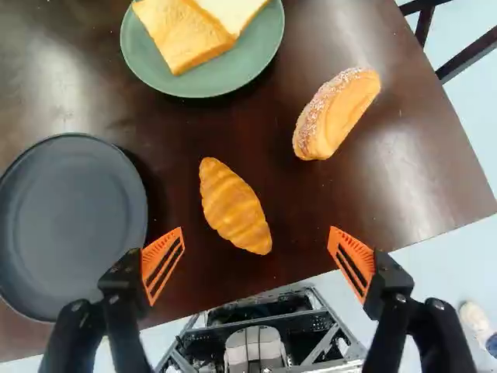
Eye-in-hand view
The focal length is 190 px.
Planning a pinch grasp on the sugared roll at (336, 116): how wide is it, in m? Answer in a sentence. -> Side to side, the width of the sugared roll at (336, 116) is about 0.060 m.
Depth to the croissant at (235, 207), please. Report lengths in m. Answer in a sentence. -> The croissant at (235, 207) has a depth from the camera of 0.211 m.
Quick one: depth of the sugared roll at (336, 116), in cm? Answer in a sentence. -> The sugared roll at (336, 116) sits 21.3 cm from the camera.
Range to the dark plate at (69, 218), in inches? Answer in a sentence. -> In camera coordinates, the dark plate at (69, 218) has a depth of 10.1 in.
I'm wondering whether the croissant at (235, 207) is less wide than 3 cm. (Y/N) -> N
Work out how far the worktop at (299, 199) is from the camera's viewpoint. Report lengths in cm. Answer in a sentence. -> The distance from the camera to the worktop at (299, 199) is 25.5 cm.
